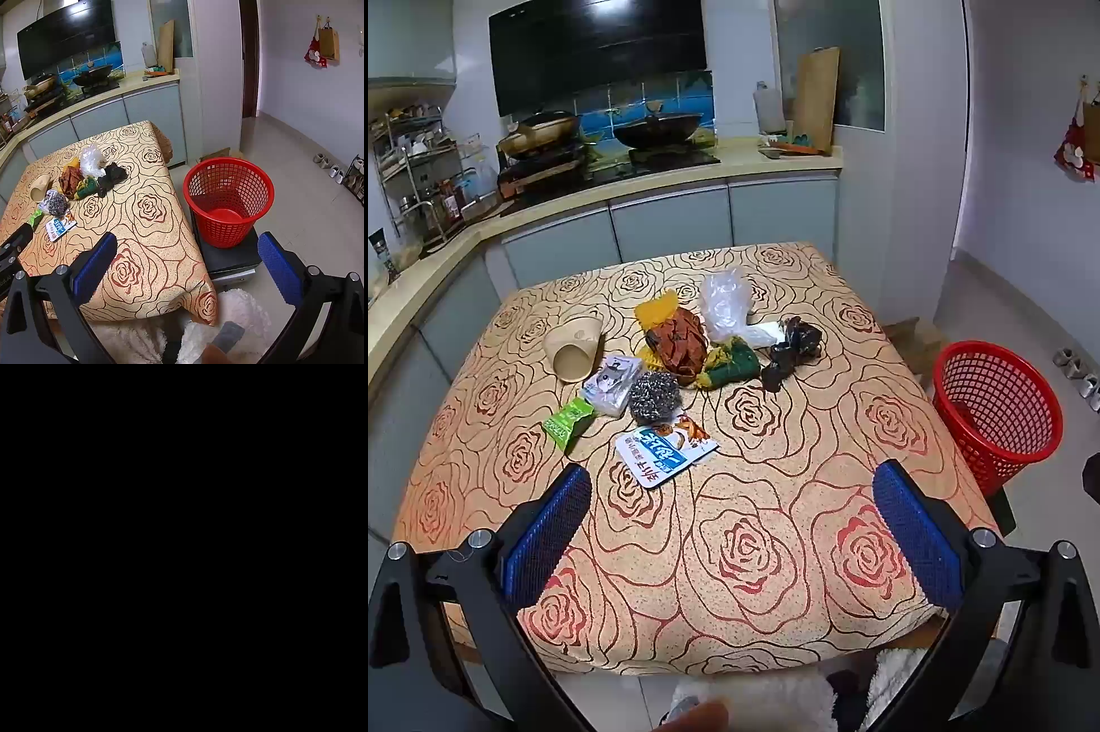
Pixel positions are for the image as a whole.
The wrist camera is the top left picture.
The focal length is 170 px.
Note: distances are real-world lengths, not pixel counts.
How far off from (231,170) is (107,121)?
88.9 centimetres

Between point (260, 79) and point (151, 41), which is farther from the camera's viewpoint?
point (260, 79)

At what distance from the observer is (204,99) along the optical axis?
2.922 feet

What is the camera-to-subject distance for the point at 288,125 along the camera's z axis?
5.810 feet

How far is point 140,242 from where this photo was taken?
28.9 centimetres

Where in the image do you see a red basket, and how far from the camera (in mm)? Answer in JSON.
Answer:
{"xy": [229, 201], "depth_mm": 525}

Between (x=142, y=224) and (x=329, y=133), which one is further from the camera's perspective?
(x=329, y=133)

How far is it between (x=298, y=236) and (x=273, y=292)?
42.1cm

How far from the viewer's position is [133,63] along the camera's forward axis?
1230 millimetres

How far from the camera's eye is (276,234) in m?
0.933

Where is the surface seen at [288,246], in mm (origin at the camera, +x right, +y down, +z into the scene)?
(654, 393, 856)

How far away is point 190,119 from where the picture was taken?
1.102 m

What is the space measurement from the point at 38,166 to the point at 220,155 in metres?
1.098

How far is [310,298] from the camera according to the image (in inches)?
1.72

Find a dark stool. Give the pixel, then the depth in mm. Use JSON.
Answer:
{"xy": [232, 256], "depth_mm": 431}

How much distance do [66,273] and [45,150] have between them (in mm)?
1227

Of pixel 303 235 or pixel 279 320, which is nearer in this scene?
pixel 279 320

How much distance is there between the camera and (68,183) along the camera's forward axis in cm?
36.8

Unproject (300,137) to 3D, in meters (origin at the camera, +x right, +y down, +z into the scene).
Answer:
(1.398, -0.541, 1.647)
